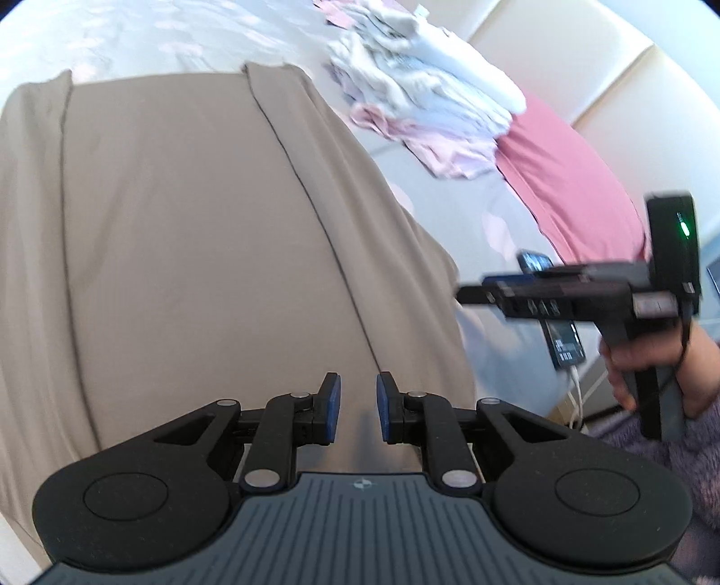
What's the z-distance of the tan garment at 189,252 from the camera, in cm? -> 20.5 cm.
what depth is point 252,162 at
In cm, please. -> 27.3 cm.
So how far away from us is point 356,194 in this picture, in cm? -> 30.2 cm.
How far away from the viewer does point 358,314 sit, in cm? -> 24.2 cm.
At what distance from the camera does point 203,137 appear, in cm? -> 26.4 cm.
